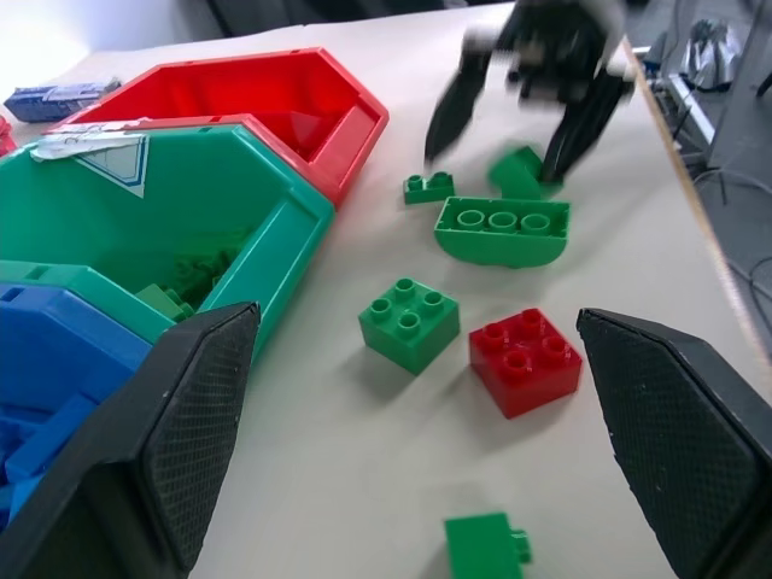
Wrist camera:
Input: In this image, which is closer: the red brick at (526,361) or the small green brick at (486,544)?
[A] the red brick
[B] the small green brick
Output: B
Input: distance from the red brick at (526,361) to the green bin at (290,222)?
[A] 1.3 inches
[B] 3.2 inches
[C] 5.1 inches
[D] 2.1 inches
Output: C
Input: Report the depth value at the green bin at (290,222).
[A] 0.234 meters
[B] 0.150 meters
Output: A
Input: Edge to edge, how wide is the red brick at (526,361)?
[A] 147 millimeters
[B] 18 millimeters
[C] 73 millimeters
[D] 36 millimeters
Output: D
